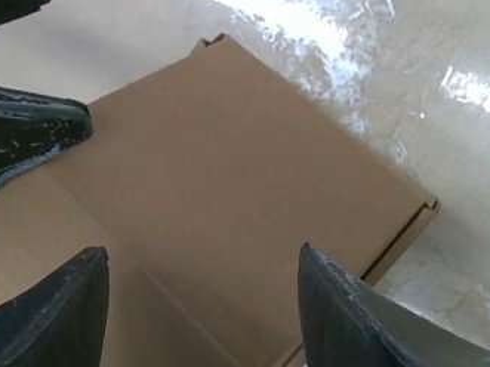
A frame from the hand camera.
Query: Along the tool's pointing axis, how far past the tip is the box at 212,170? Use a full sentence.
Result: Counting only the direction the gripper points, the box at 212,170 is ahead of the jaw tips by 44 mm.
